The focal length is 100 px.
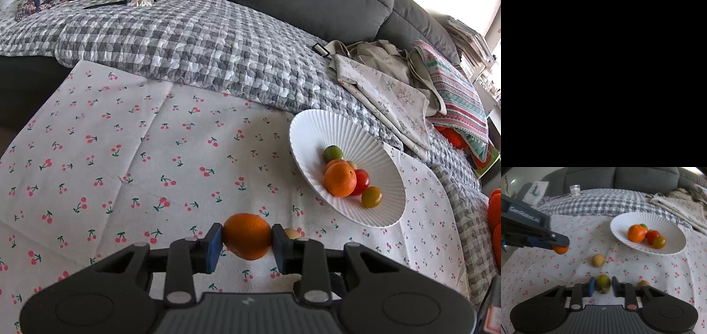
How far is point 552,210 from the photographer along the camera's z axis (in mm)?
447

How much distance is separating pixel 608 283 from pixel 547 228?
0.104 m

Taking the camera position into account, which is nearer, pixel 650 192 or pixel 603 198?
pixel 603 198

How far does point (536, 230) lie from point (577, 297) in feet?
0.238

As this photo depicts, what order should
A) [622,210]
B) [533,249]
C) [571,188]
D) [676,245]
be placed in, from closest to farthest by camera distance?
[676,245], [533,249], [622,210], [571,188]

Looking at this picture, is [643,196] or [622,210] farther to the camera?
[643,196]

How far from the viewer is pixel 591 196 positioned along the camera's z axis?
0.418m

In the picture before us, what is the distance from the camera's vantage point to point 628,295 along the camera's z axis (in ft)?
0.235

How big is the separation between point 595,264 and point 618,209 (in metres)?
0.267

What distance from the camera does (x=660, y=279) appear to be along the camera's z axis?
164 millimetres

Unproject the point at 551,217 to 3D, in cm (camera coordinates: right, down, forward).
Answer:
(-28.4, -20.7, 42.8)

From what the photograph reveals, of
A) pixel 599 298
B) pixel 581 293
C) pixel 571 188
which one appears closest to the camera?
pixel 581 293

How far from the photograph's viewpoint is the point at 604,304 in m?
0.145

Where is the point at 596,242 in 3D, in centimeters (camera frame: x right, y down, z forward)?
(-2.0, -3.6, 25.6)

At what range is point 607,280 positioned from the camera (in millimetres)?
130

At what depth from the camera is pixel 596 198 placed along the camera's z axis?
15.48 inches

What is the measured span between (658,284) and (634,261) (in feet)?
0.233

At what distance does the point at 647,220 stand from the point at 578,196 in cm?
40.4

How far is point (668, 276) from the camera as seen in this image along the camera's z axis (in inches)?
6.49

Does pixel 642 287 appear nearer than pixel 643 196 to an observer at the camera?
Yes

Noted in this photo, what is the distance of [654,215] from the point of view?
287mm

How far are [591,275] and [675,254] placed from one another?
22.2 cm

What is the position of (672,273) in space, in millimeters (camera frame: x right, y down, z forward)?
(145, 39, 167)
